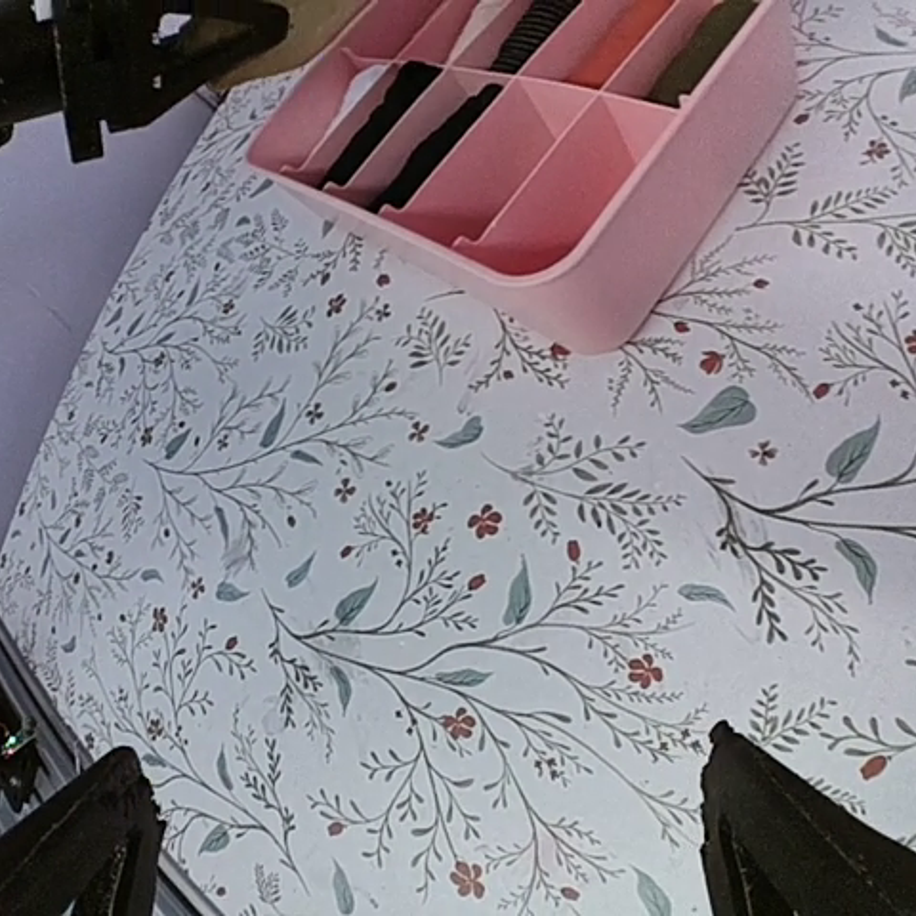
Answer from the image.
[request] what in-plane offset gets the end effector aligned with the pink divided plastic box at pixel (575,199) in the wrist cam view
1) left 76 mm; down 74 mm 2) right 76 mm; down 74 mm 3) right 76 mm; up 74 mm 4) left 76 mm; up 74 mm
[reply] 3
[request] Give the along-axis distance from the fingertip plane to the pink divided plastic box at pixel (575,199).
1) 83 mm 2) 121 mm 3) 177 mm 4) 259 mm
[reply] 4
